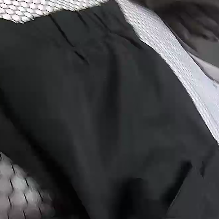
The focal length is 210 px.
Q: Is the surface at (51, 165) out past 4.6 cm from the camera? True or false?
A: True.
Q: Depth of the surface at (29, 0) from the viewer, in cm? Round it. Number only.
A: 17
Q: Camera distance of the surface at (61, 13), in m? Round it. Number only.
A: 0.17
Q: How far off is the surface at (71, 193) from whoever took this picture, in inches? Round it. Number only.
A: 4
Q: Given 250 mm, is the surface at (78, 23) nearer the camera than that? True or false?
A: True.
